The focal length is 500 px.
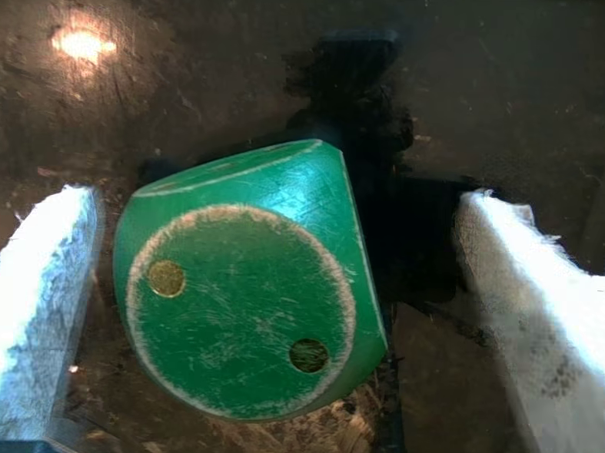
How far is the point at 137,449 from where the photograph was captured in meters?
0.171

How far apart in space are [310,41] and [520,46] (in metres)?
0.053

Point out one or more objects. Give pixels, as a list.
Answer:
- green die [241, 309]

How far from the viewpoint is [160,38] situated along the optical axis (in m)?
0.139

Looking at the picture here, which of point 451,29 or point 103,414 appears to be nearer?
point 451,29

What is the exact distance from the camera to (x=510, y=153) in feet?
0.463

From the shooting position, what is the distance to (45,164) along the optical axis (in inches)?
5.92

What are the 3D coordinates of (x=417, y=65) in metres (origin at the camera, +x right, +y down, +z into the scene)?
(0.030, -0.043, 0.138)

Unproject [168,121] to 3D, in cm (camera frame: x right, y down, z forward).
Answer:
(-4.0, -3.1, 14.5)

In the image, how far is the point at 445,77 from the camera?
13.8 cm

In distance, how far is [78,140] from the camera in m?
0.148

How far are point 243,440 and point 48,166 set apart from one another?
113 millimetres

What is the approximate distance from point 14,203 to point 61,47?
0.176 feet

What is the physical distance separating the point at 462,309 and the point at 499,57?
68mm

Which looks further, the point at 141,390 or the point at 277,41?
the point at 141,390

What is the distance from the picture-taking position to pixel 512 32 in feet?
0.439

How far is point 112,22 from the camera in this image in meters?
0.139

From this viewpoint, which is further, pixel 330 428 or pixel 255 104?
pixel 330 428
